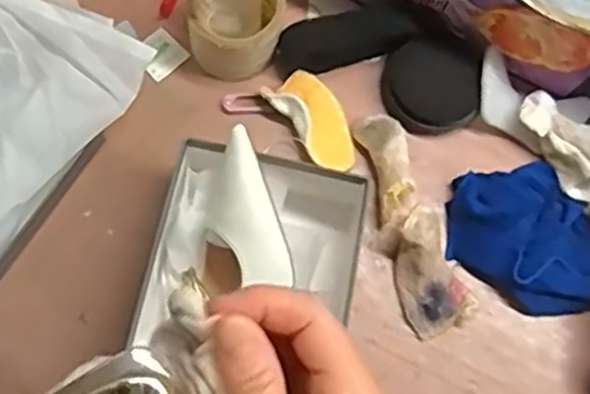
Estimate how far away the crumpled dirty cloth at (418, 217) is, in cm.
63.4
